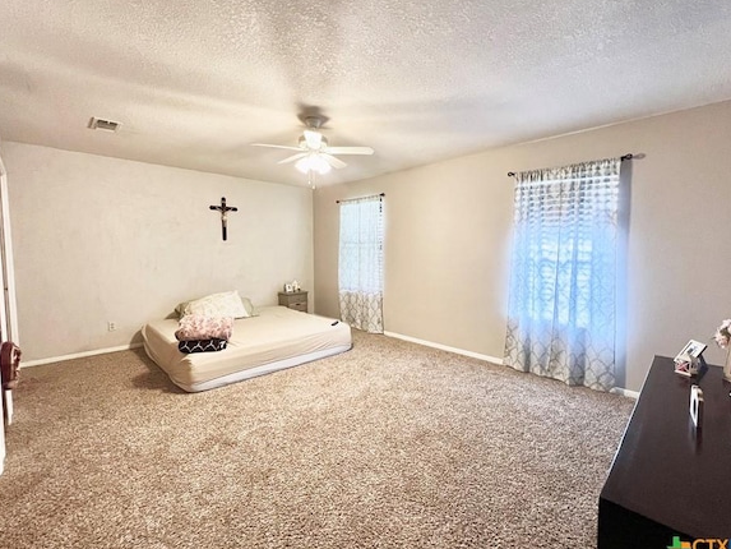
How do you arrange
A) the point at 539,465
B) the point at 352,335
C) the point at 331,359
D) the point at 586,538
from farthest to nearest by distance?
the point at 352,335, the point at 331,359, the point at 539,465, the point at 586,538

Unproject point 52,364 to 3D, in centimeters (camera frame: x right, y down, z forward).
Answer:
(-350, 100, 389)

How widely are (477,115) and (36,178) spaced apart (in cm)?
467

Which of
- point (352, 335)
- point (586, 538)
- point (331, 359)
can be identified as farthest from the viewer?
point (352, 335)

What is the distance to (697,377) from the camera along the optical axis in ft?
5.24

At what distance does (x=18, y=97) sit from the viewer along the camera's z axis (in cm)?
255

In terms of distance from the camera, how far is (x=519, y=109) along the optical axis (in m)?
2.60

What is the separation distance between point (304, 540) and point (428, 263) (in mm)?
3351

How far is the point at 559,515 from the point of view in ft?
5.41

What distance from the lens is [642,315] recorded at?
2804 millimetres

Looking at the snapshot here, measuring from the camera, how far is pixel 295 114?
2762 mm

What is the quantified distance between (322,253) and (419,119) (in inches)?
140

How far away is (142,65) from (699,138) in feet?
13.0

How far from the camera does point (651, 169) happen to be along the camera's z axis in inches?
107

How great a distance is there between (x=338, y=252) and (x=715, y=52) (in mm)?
4624

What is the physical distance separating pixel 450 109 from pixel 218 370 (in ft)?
9.95

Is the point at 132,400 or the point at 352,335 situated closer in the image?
the point at 132,400

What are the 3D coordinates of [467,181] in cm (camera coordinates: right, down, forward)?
(122, -110, 394)

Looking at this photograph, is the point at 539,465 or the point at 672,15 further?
the point at 539,465

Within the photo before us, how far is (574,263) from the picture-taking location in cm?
307

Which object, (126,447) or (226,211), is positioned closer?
(126,447)

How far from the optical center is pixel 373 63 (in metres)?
1.98

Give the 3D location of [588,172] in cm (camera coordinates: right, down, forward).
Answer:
(203, -93, 298)
